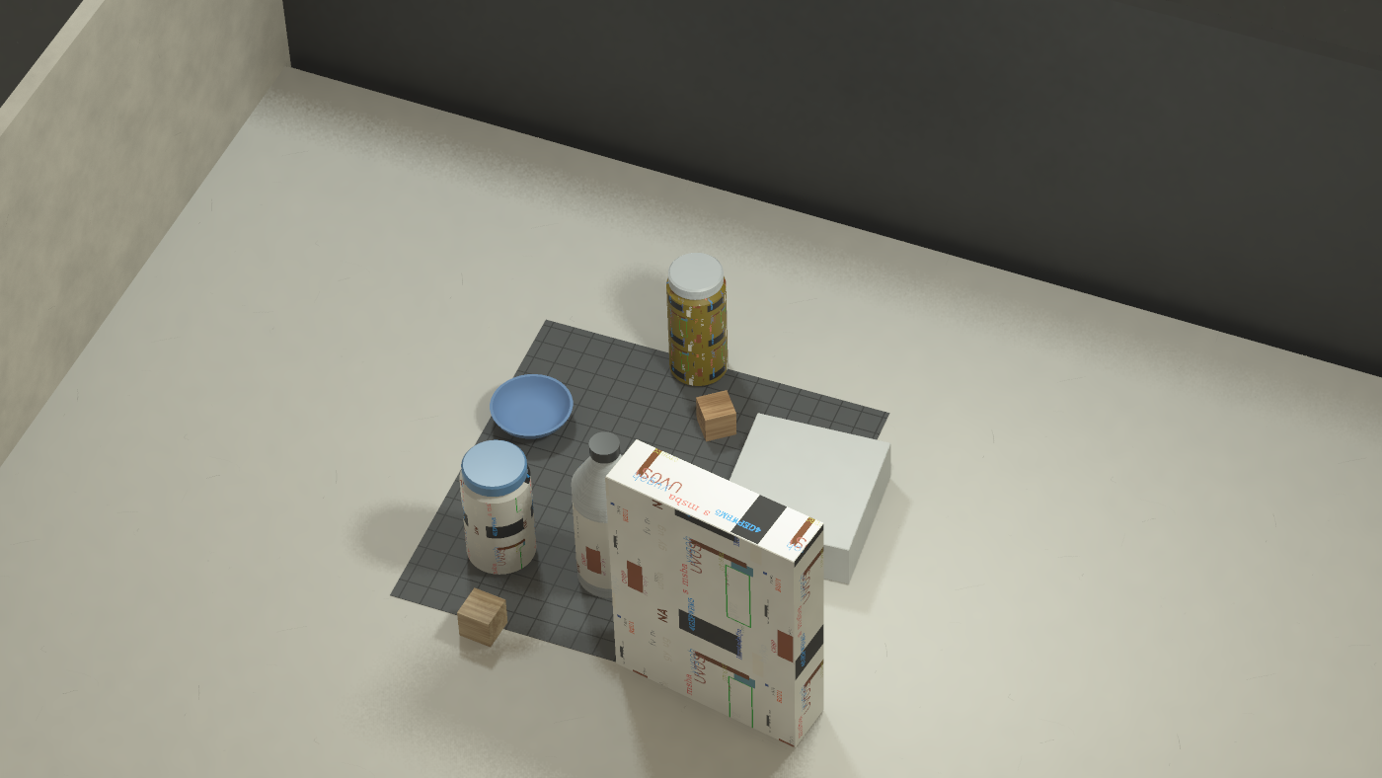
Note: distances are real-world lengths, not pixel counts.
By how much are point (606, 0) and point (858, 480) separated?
61.6 centimetres

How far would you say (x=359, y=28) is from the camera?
4560mm

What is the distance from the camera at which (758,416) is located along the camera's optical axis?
4.19 m

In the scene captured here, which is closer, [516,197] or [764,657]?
[764,657]

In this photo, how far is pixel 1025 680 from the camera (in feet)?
13.19

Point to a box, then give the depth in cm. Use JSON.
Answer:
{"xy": [717, 591], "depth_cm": 386.3}

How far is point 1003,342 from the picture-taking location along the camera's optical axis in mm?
4325

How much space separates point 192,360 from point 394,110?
42.4 centimetres

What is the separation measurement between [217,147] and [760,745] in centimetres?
101.3

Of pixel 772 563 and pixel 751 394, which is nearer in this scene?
pixel 772 563

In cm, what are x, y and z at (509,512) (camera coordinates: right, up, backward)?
(-17.9, -12.2, -405.3)

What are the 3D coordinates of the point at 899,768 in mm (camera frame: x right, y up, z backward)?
(201, -365, -3951)

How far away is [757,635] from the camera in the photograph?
3.88 m

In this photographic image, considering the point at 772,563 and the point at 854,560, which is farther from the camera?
the point at 854,560

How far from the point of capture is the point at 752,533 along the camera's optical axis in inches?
149.07

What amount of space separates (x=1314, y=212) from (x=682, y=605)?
79.0 centimetres

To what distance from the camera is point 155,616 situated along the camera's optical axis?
4.10 m

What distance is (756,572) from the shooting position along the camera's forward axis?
149.83 inches
